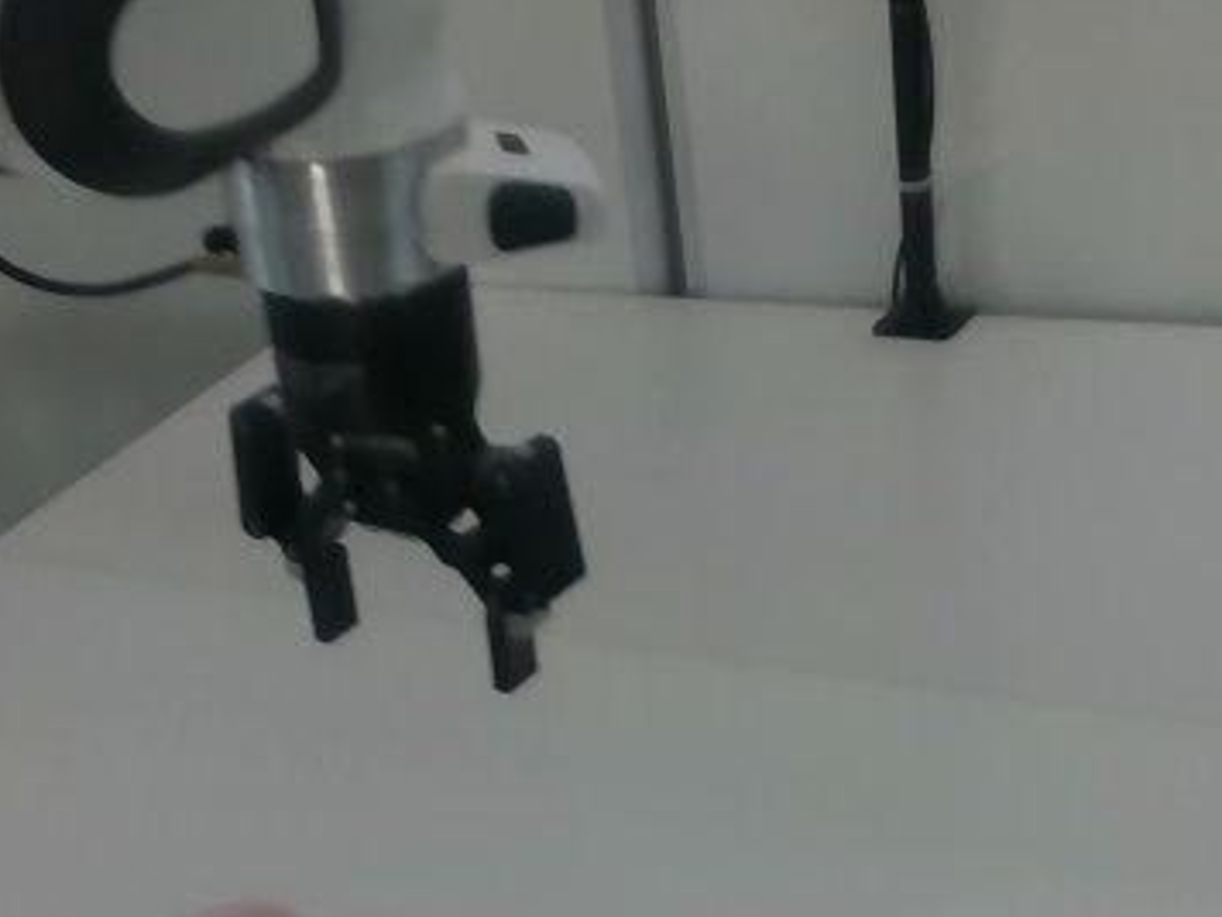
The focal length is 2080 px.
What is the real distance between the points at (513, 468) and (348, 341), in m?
0.073
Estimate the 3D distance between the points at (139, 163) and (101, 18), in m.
0.045
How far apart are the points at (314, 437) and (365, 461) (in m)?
0.025
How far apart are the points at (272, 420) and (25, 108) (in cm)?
22.0
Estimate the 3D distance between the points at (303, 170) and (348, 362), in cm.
7.1
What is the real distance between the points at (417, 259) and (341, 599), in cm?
18.4
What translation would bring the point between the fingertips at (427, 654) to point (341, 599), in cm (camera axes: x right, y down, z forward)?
-3.7, -2.3, 1.4
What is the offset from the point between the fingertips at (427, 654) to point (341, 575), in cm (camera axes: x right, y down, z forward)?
-3.6, -3.3, 1.1
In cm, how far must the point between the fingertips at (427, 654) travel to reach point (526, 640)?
6.0
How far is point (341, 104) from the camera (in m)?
0.675
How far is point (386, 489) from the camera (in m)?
0.774
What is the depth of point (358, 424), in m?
0.743
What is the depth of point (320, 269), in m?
0.704
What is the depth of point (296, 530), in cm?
82.5
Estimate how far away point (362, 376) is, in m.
0.732
